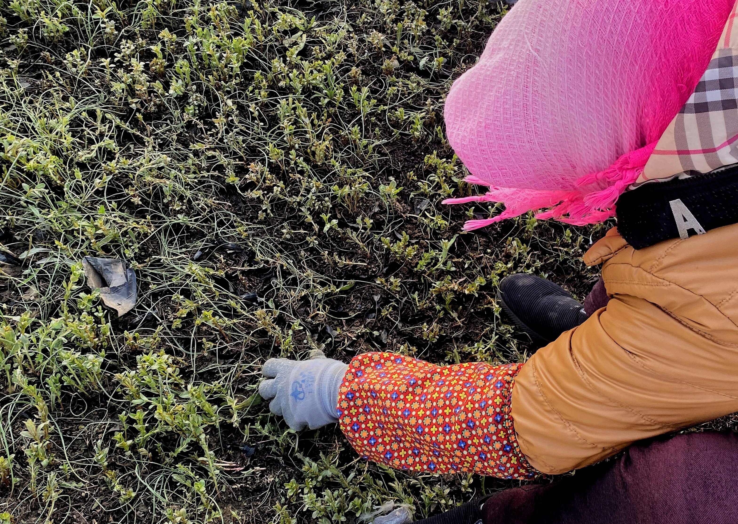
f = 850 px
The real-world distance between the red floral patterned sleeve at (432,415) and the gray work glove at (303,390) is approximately 0.2 m.
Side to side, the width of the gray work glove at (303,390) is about 0.1 m.
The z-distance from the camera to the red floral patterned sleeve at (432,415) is 1.2 m.
